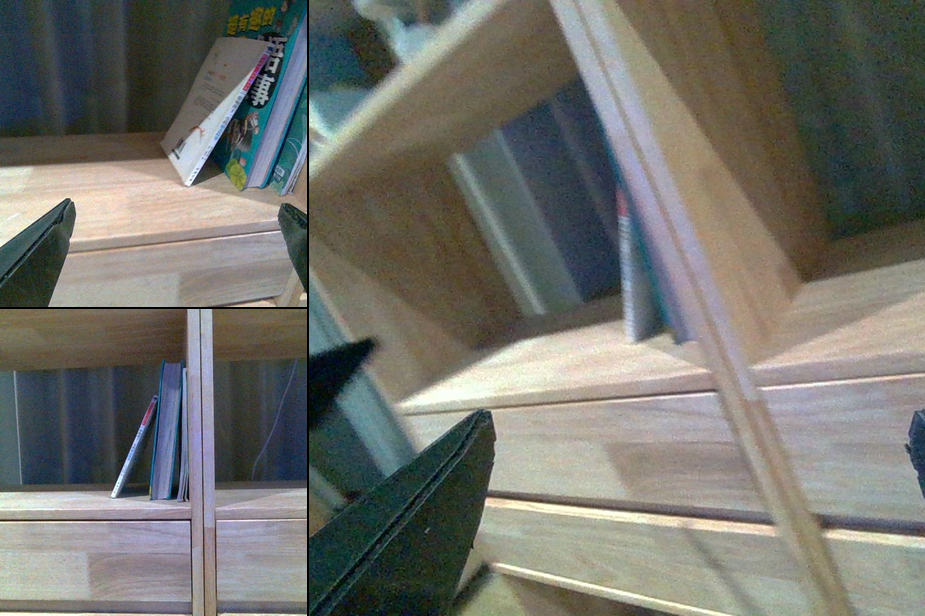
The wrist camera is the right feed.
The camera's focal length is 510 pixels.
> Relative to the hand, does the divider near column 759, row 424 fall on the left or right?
right
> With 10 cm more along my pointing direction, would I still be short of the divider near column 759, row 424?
Yes.
